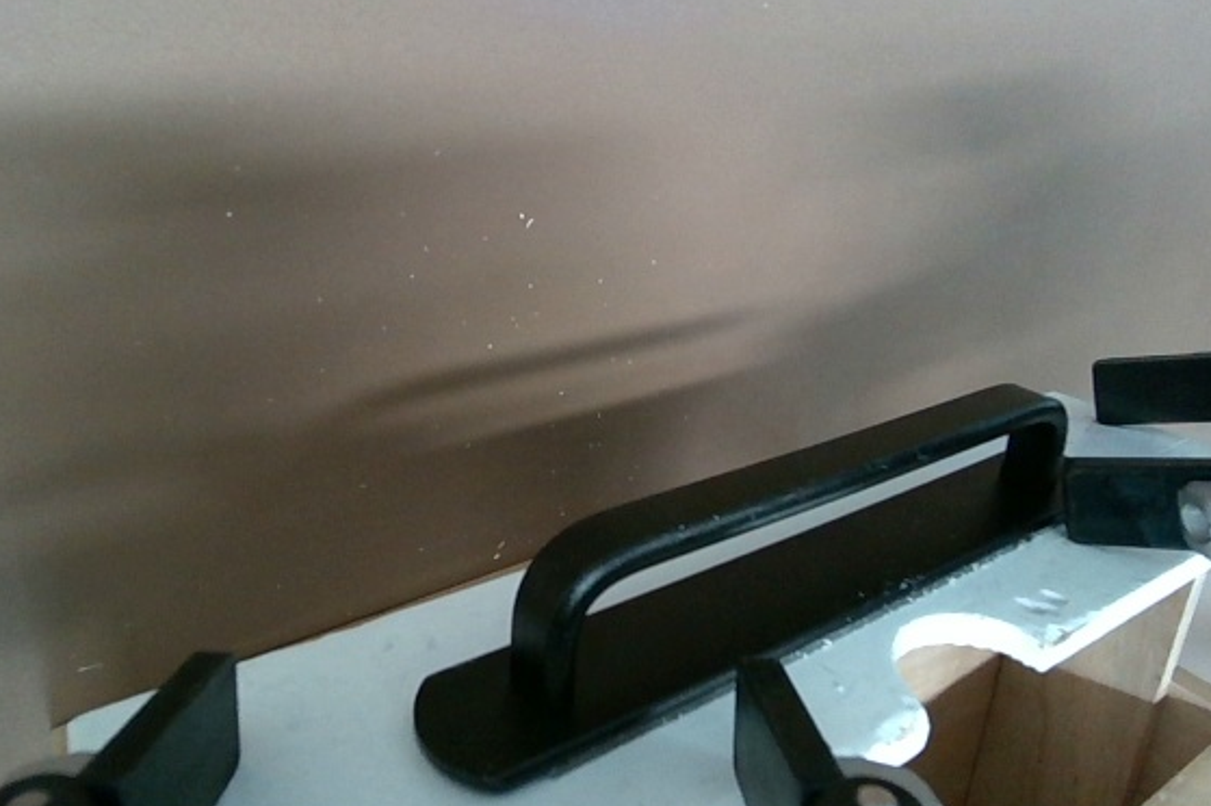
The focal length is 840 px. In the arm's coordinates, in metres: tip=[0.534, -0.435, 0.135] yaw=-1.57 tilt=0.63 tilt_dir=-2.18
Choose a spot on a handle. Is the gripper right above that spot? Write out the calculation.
Handle: at (616, 542)
Going straight down, the gripper lands at: (491, 673)
Gap right in the image: about 0.026 m
Gap up in the image: about 0.023 m
Image right, in the arm's axes = (cos(yaw), sin(yaw)) = (cos(-1.57), sin(-1.57)) = (0.001, -1.000)
Image up, in the arm's axes = (-sin(yaw), cos(yaw)) = (1.000, 0.001)
Move = gap right * image right + gap up * image up = 0.026 * (0.001, -1.000) + 0.023 * (1.000, 0.001) = (0.023, -0.026) m
Target = tip + move = (0.534, -0.435) + (0.023, -0.026) = (0.557, -0.461) m
Distance to move = sqrt(0.023^2 + (-0.026)^2) = 0.035 m
Lined up (within 0.02 m)? 0.035 >= 0.02, so no
